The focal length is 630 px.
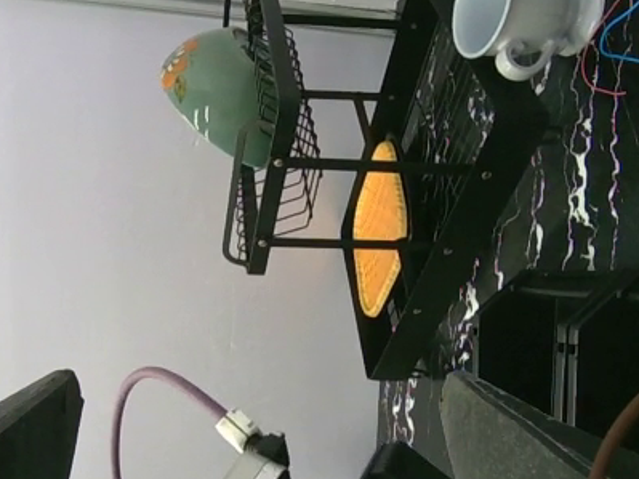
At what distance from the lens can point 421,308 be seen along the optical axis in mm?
693

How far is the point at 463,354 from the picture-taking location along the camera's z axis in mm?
722

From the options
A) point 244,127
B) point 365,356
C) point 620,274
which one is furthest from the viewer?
point 365,356

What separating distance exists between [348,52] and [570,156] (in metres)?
0.494

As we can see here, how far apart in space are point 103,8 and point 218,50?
14.52 inches

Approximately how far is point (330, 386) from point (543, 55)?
0.606 meters

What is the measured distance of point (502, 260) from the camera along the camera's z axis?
2.176 ft

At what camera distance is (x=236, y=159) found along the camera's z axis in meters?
0.591

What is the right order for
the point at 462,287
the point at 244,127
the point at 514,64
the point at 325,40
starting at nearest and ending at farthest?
the point at 514,64, the point at 244,127, the point at 462,287, the point at 325,40

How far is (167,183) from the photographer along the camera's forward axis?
0.899m

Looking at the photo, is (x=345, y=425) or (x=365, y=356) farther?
(x=345, y=425)

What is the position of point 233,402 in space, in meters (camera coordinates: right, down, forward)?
(-0.132, 0.249, 0.935)

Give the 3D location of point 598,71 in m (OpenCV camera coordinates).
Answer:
(0.230, -0.138, 0.550)

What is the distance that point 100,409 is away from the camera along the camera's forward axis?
0.874 metres

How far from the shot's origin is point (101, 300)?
873 mm

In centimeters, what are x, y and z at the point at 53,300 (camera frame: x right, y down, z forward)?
(-37.5, 8.5, 85.3)

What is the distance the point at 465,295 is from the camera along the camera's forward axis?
72.6 cm

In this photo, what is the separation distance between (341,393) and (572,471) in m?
0.928

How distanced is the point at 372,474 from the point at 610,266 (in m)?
0.313

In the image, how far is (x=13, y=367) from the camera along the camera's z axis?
2.749ft

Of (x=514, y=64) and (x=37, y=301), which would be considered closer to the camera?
(x=514, y=64)

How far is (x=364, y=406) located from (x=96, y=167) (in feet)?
1.802

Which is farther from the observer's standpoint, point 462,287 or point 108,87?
point 108,87
